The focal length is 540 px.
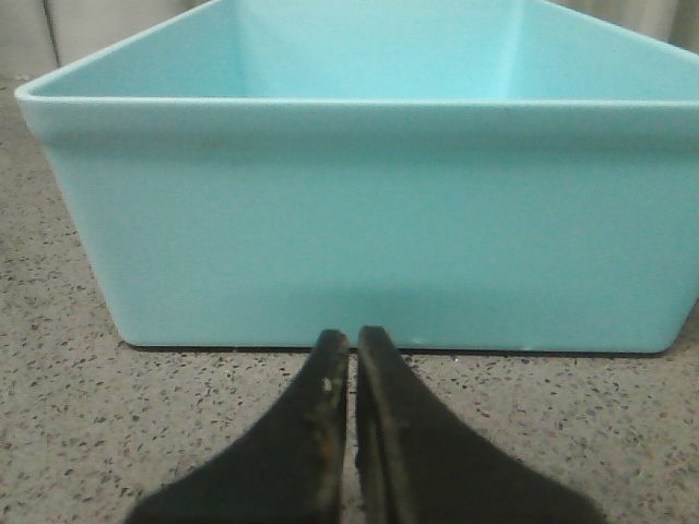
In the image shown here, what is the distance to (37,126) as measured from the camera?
0.527ft

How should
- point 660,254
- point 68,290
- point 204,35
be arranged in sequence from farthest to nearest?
point 204,35 > point 68,290 > point 660,254

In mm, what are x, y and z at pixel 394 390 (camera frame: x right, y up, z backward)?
(7, -23, -84)

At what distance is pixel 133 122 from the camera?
15.9 centimetres

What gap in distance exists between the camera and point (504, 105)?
0.512 ft

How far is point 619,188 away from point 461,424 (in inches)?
4.86

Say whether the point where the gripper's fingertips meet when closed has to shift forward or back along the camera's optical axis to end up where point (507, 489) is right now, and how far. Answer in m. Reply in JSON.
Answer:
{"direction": "back", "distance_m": 0.060}

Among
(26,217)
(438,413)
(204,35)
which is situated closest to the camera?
(438,413)

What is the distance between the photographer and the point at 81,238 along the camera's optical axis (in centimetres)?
18.4

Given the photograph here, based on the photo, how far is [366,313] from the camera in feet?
0.657

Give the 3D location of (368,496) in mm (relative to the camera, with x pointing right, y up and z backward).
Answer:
(3, -39, -83)

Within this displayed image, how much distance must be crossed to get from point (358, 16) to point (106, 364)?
327mm

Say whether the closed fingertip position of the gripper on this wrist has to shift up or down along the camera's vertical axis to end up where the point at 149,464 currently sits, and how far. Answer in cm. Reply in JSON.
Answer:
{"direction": "down", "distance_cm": 3.8}

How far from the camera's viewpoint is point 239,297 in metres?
0.197

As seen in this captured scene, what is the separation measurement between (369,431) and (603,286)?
0.137 m

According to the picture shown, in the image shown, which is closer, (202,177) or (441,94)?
(202,177)

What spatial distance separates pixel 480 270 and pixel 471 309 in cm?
1.8

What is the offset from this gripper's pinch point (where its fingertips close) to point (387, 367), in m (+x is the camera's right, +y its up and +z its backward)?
(0.007, 0.011, 0.024)

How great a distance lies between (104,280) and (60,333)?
52 millimetres

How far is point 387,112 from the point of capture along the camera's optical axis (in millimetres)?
158

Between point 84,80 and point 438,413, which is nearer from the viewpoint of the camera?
point 438,413

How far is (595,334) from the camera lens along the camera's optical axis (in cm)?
20.4

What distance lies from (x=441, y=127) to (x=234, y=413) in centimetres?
11.9

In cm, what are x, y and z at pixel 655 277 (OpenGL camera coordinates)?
(10.6, -1.3, -18.8)

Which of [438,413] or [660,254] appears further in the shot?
[660,254]

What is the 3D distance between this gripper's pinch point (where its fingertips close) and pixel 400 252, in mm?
76

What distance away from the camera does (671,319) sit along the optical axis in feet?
0.652
